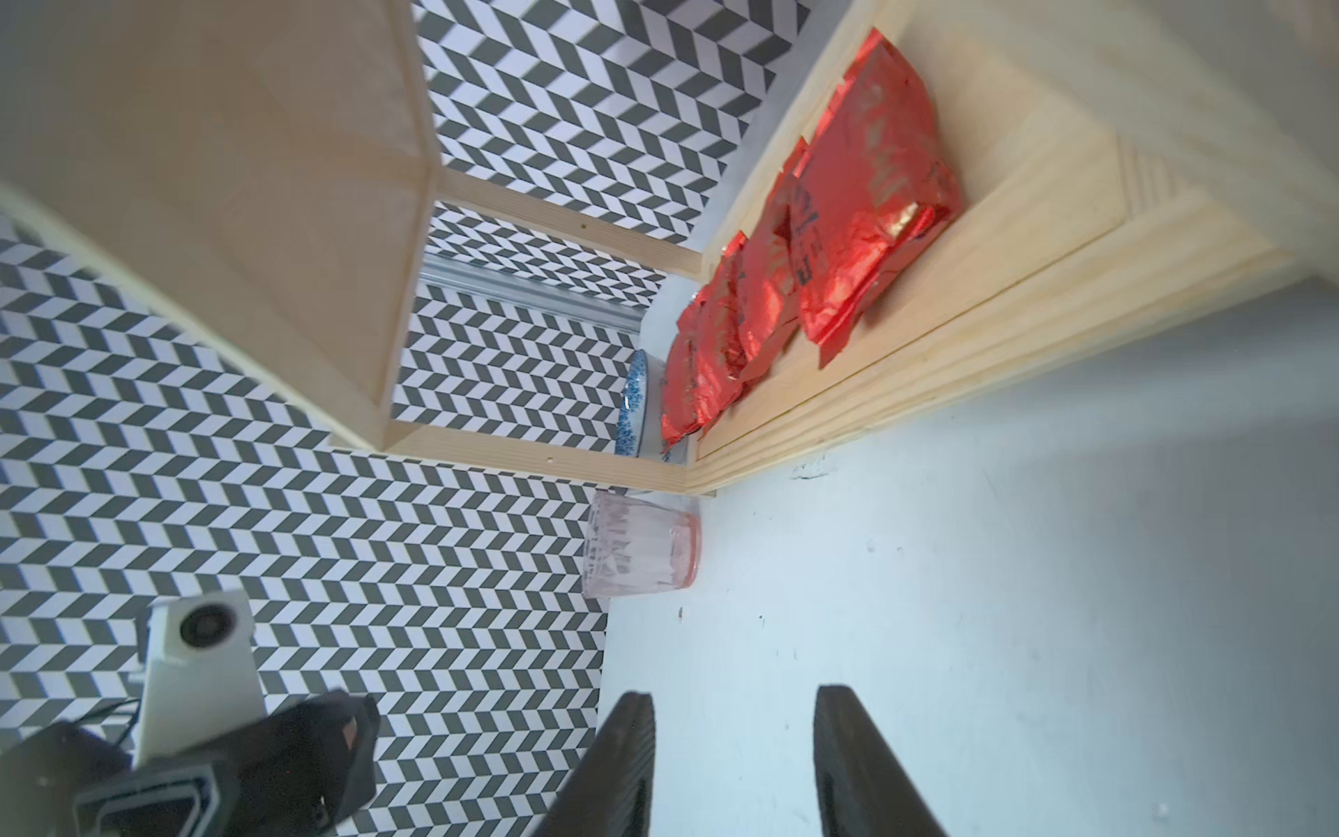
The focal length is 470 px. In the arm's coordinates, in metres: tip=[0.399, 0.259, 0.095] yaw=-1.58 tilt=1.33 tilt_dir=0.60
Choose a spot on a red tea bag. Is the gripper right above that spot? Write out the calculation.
Red tea bag: pixel (718, 323)
Where the gripper would land: (994, 702)
Gap right in the picture ~ -0.067 m
Gap up in the picture ~ 0.153 m
Picture right, in the arm's axes = (cos(yaw), sin(yaw)) = (cos(-1.58), sin(-1.58)) = (-0.009, -1.000)
Picture up, in the arm's axes = (-sin(yaw), cos(yaw)) = (1.000, -0.009)
Move = gap right * picture right + gap up * picture up = -0.067 * (-0.009, -1.000) + 0.153 * (1.000, -0.009) = (0.154, 0.066) m
Target = tip + move = (0.399, 0.259) + (0.154, 0.066) = (0.553, 0.325) m
Distance to move = sqrt(0.154**2 + 0.066**2) = 0.168 m
Lined up (within 0.02 m)? 0.168 >= 0.02, so no
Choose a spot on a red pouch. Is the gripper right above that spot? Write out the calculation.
Red pouch: pixel (876, 201)
Where the gripper would land: (994, 702)
Gap right in the picture ~ 0.035 m (measured in the arm's xy plane; from this camera angle, the point appears left of the landing spot)
Gap up in the picture ~ 0.118 m
Picture right, in the arm's axes = (cos(yaw), sin(yaw)) = (cos(-1.58), sin(-1.58)) = (-0.009, -1.000)
Picture up, in the arm's axes = (-sin(yaw), cos(yaw)) = (1.000, -0.009)
Move = gap right * picture right + gap up * picture up = 0.035 * (-0.009, -1.000) + 0.118 * (1.000, -0.009) = (0.118, -0.036) m
Target = tip + move = (0.399, 0.259) + (0.118, -0.036) = (0.517, 0.223) m
Distance to move = sqrt(0.118**2 + (-0.036)**2) = 0.123 m
Lined up (within 0.02 m)? 0.123 >= 0.02, so no
